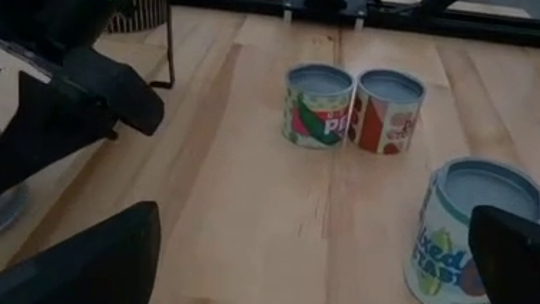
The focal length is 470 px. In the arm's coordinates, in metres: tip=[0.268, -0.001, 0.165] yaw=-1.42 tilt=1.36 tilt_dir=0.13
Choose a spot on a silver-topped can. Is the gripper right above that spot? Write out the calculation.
Silver-topped can: at (320, 82)
Spot straight below the gripper: below the picture
Error right in the picture ≈ 0.031 m
Error up in the picture ≈ 0.324 m
Picture right, in the arm's axes = (cos(yaw), sin(yaw)) = (cos(-1.42), sin(-1.42)) = (0.150, -0.989)
Picture up, in the arm's axes = (-sin(yaw), cos(yaw)) = (0.989, 0.150)
Move = error right × picture right + error up × picture up = 0.031 × (0.150, -0.989) + 0.324 × (0.989, 0.150) = (0.325, 0.018) m
New position = tip + move = (0.268, -0.001) + (0.325, 0.018) = (0.593, 0.017) m
Length of the move = √(0.325² + 0.018²) = 0.325 m
Lined up (within 0.02 m)? 0.325 ≥ 0.02, so no
